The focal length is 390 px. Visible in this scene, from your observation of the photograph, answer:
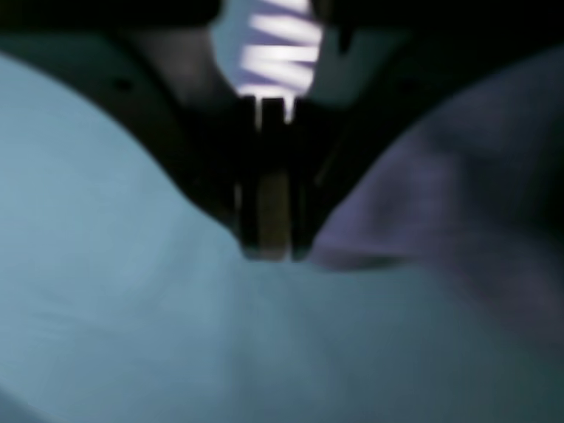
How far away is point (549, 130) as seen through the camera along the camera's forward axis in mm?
197

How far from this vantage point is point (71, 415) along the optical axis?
0.370 metres

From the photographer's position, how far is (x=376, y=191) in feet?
0.734

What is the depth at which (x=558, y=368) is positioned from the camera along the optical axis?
228 mm

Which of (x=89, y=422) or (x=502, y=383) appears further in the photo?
(x=89, y=422)

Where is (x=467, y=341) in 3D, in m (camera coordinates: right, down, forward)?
(0.108, 0.075, 0.239)

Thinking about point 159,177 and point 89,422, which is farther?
point 89,422

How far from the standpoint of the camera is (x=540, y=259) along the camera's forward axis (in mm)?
214

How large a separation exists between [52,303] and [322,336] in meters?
0.231

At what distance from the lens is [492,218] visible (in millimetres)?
213

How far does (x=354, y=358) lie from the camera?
26.6 cm

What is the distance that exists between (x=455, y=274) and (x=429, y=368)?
0.218 feet

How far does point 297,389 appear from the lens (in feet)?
0.941

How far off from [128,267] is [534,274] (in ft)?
0.859

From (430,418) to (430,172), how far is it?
159mm

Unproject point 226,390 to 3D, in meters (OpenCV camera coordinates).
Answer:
(-0.043, 0.137, 0.307)

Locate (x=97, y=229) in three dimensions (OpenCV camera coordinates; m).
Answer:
(-0.140, 0.014, 0.294)

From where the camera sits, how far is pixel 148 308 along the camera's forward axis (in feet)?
0.998

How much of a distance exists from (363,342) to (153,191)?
0.173 metres

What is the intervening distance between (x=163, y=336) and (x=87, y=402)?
12.1 cm
